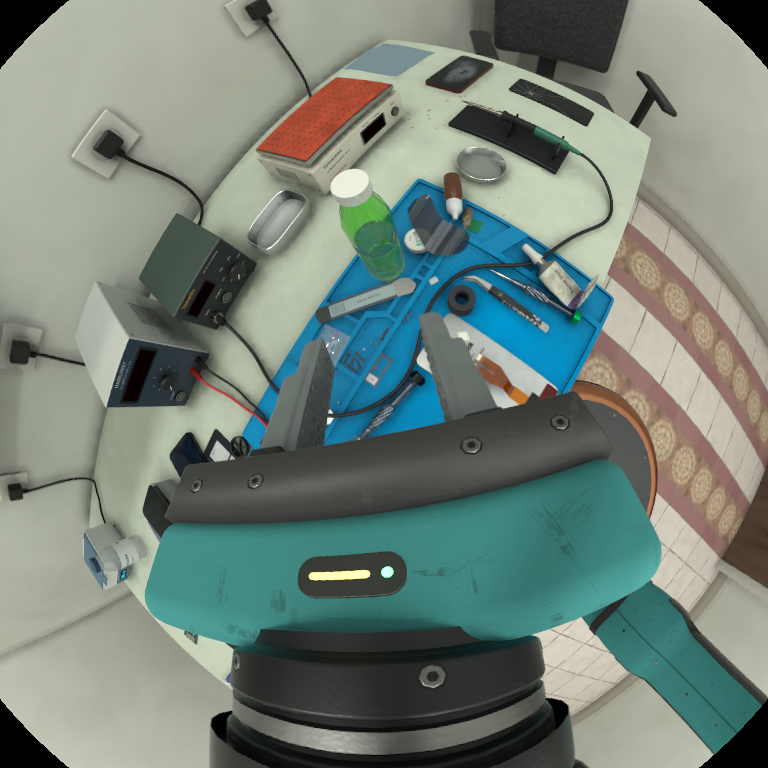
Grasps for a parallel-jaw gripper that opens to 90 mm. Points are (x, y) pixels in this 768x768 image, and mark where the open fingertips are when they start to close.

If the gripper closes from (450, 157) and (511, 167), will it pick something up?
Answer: Yes

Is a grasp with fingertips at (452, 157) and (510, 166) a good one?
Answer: Yes

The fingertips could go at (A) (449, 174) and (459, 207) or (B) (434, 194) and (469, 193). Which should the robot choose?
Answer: B

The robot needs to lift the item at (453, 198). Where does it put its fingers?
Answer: [[434, 198], [471, 200]]

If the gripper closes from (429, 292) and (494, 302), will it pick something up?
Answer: Yes

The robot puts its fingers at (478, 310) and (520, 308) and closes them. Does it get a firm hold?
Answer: No

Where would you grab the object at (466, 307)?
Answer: [[439, 298], [482, 308]]

